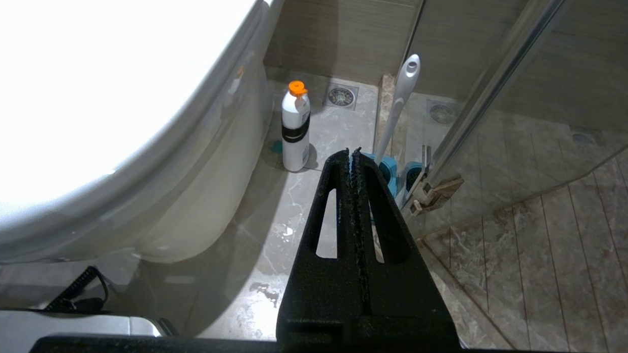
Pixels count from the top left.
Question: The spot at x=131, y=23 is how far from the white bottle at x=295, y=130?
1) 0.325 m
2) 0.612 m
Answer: 1

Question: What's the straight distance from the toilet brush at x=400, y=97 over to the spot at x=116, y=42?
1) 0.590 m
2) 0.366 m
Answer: 2

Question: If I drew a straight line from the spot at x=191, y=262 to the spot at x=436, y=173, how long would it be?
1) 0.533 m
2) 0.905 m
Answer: 1

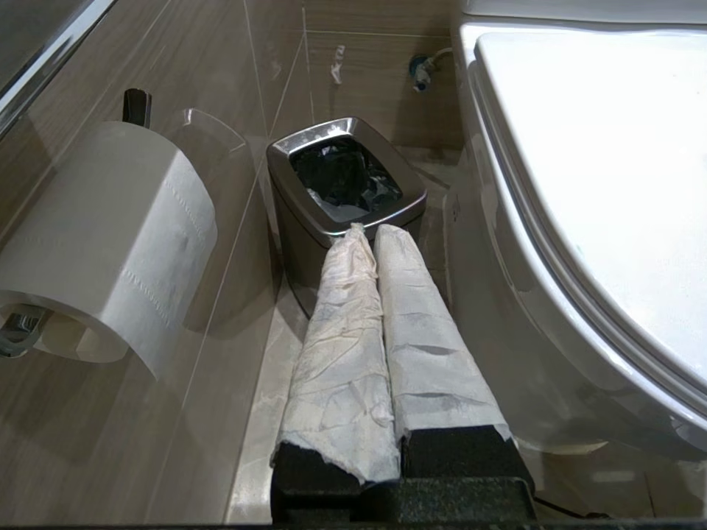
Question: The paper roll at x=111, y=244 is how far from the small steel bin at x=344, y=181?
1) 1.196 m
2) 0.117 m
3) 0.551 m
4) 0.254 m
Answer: 3

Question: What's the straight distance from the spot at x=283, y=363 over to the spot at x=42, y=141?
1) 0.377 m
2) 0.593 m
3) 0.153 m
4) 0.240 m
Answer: 2

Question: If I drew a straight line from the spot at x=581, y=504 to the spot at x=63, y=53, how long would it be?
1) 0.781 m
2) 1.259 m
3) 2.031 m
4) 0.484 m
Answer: 1

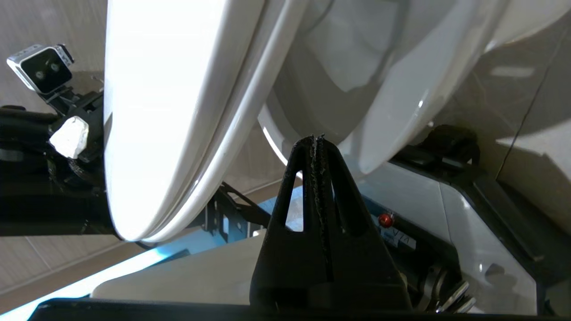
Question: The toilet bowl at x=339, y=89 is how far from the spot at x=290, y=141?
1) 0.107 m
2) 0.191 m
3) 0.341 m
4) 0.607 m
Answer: 1

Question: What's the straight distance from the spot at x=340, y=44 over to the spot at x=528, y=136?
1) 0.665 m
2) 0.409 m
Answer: 2

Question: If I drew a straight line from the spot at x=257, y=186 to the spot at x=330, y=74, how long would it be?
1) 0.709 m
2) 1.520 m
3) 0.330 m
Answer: 1

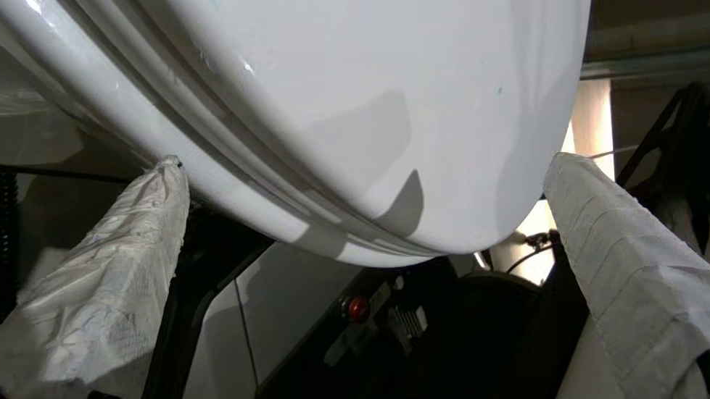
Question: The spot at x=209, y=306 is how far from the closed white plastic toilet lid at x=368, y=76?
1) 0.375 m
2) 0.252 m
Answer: 2

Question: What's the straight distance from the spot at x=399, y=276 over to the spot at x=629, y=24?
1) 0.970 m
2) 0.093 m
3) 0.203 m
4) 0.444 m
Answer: 1

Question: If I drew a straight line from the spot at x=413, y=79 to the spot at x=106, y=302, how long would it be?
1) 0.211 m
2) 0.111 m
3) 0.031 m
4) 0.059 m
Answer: 2

